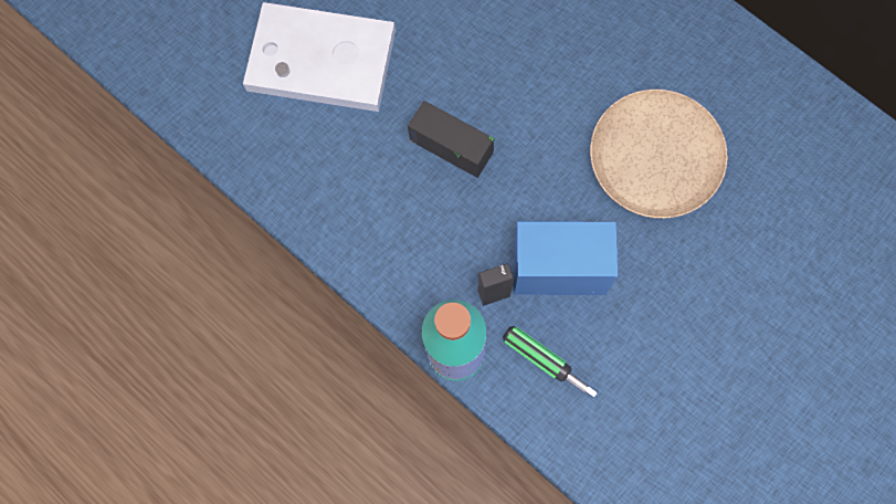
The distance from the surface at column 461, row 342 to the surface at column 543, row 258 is 14 centimeters.
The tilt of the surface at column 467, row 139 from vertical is 90 deg.
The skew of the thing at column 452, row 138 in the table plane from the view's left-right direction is 31 deg.
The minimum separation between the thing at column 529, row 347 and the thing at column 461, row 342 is 2 centimeters.
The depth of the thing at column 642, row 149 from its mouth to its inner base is 2 centimeters.
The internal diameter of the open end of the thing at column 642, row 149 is 14 centimeters.
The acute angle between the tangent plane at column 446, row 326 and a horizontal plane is 1 deg.
